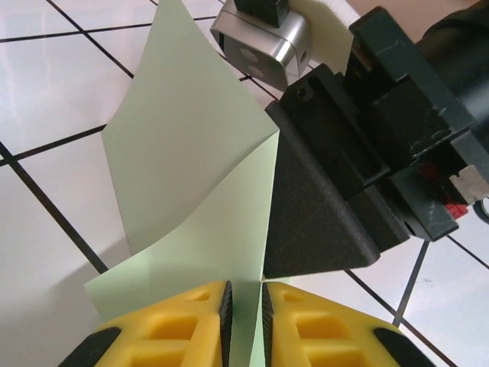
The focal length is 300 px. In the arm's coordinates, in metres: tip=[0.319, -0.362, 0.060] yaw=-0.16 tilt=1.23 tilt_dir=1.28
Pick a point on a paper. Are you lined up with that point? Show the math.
Paper: pixel (218, 245)
Where the gripper would land if it went straight down: (206, 341)
Gap right in the picture ≈ -0.011 m, after correcting for the viewing angle (in raw pixels, the point is right of the landing spot)
Gap up in the picture ≈ 0.016 m
Picture right, in the arm's axes = (cos(yaw), sin(yaw)) = (cos(-0.16), sin(-0.16)) = (0.987, -0.159)
Picture up, in the arm's axes = (-sin(yaw), cos(yaw)) = (0.159, 0.987)
Move = gap right × picture right + gap up × picture up = -0.011 × (0.987, -0.159) + 0.016 × (0.159, 0.987) = (-0.008, 0.018) m
New position = tip + move = (0.319, -0.362) + (-0.008, 0.018) = (0.311, -0.344) m
Distance to move = √((-0.008)² + 0.018²) = 0.01970 m
Lined up (within 0.02 m)? 0.01970 < 0.02, so yes
